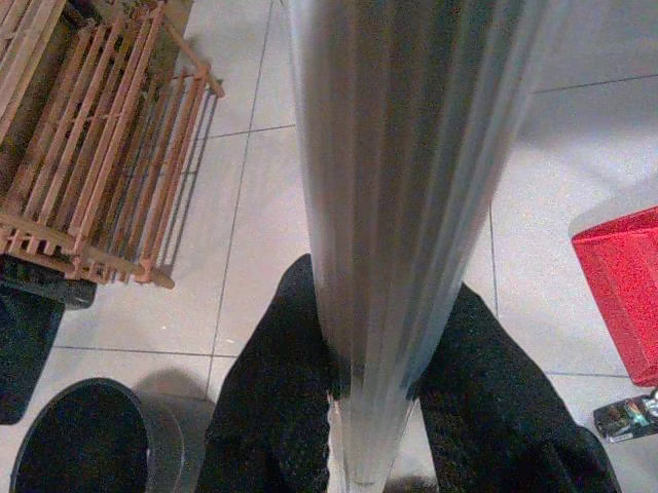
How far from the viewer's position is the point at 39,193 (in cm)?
83.0

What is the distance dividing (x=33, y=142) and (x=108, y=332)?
1.462 ft

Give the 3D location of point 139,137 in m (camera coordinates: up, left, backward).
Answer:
(0.294, 0.506, -1.087)

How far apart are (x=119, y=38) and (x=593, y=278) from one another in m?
1.102

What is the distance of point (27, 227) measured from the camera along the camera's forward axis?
662 millimetres

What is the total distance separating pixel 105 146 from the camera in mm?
840

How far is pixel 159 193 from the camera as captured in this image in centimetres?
96.3

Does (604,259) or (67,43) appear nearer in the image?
(604,259)

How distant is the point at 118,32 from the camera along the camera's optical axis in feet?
3.046

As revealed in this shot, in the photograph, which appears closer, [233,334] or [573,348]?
[573,348]

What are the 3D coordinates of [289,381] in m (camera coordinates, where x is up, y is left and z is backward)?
(-0.019, 0.006, -0.060)

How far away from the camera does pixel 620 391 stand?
62.0cm

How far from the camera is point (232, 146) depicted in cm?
103.1

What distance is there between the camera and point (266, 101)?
104.2 cm

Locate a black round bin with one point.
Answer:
[83,442]

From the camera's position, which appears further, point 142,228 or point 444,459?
point 142,228

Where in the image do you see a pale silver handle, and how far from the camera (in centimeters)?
[391, 204], 6.1 centimeters

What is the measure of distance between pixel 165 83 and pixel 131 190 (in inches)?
13.43
